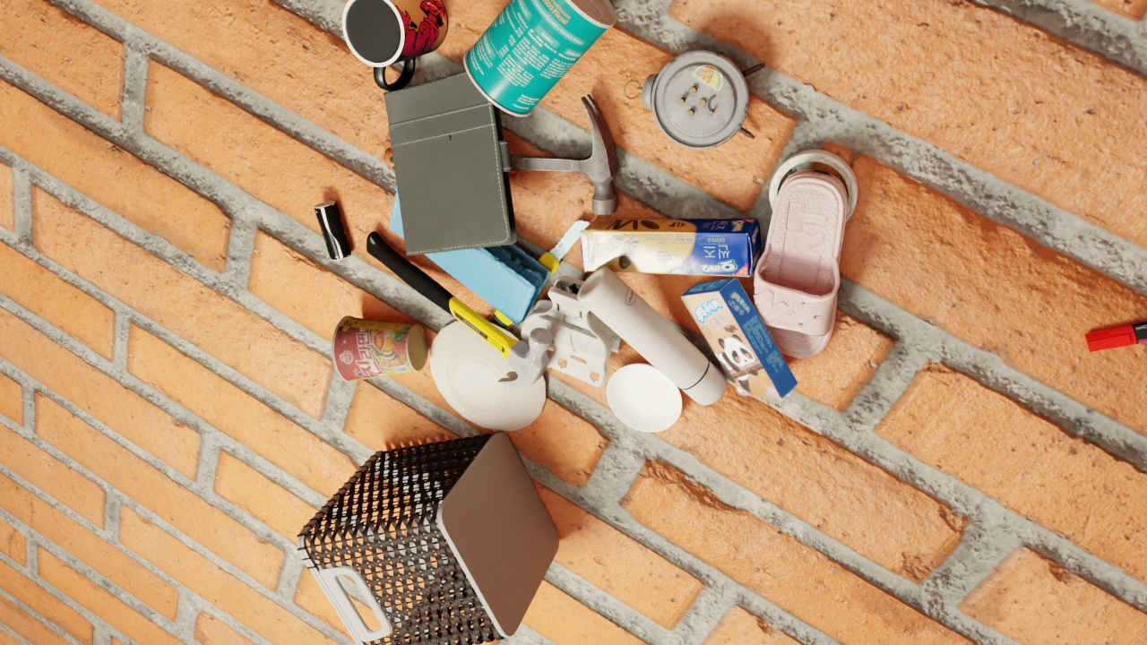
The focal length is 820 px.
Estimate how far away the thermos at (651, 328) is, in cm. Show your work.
Opposite edges: (586, 278), (721, 395)
Real size across the line of sight ≈ 22.0 cm
Apparent size = √((721 - 586)² + (395 - 278)²) = 179 px
Distance = focal length · real size / apparent size = 820 · 22.0 / 179 = 100.8 cm
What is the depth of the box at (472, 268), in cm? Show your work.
Opposite edges: (394, 195), (536, 300)
Real size across the line of sight ≈ 23.4 cm
Apparent size = √((536 - 394)² + (300 - 195)²) = 177 px
Distance = focal length · real size / apparent size = 820 · 23.4 / 177 = 108.4 cm
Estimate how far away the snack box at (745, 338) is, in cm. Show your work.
Opposite edges: (705, 282), (773, 398)
Real size across the line of sight ≈ 16.1 cm
Apparent size = √((773 - 705)² + (398 - 282)²) = 134 px
Distance = focal length · real size / apparent size = 820 · 16.1 / 134 = 98.5 cm
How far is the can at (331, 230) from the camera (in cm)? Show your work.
Opposite edges: (324, 202), (343, 259)
Real size across the line of sight ≈ 8.5 cm
Apparent size = √((343 - 324)² + (259 - 202)²) = 60 px
Distance = focal length · real size / apparent size = 820 · 8.5 / 60 = 116.2 cm
